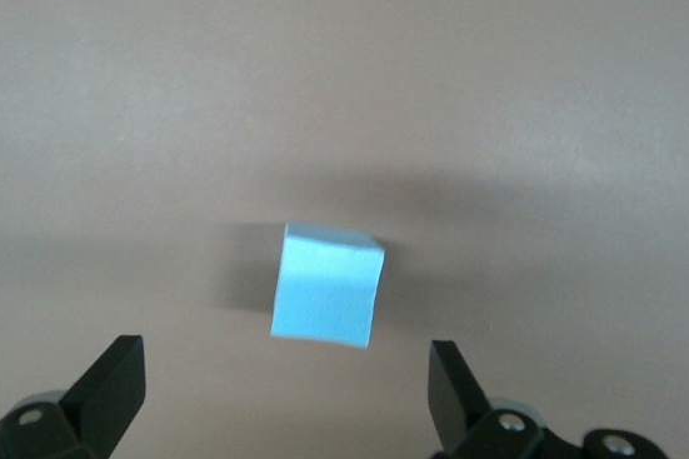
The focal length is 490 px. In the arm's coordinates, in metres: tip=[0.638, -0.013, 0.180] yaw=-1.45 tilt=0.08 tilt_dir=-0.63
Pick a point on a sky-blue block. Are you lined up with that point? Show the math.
Sky-blue block: pixel (328, 284)
Spot straight below the gripper: (289, 287)
Gap right in the picture ≈ 0.022 m
Gap up in the picture ≈ 0.000 m
Picture right, in the arm's axes = (cos(yaw), sin(yaw)) = (cos(-1.45), sin(-1.45)) = (0.121, -0.993)
Picture up, in the arm's axes = (-sin(yaw), cos(yaw)) = (0.993, 0.121)
Move = gap right × picture right + gap up × picture up = 0.022 × (0.121, -0.993) + 0.000 × (0.993, 0.121) = (0.003, -0.022) m
Target = tip + move = (0.638, -0.013) + (0.003, -0.022) = (0.641, -0.035) m
Distance to move = √(0.003² + (-0.022)²) = 0.022 m
Lined up (within 0.02 m)? 0.022 ≥ 0.02, so no
